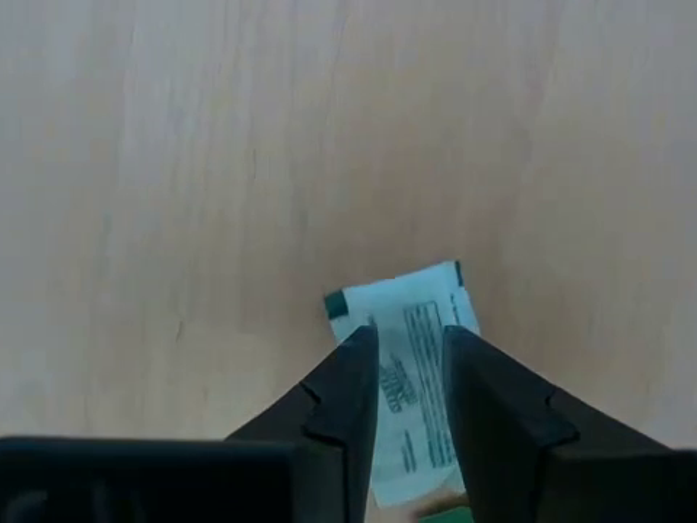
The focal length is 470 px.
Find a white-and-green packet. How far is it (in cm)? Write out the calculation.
Location: (402, 314)
Edge pixels: (392, 279), (444, 486)
Apparent size = √((444 − 392)² + (486 − 279)²) = 213 px
Actual size ≈ 5.4 cm
Depth = focal length × actual size / apparent size = 470 × 5.4 / 213 = 11.9 cm
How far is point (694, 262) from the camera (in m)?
0.12
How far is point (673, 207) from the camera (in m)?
0.11
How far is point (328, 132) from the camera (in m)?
0.11
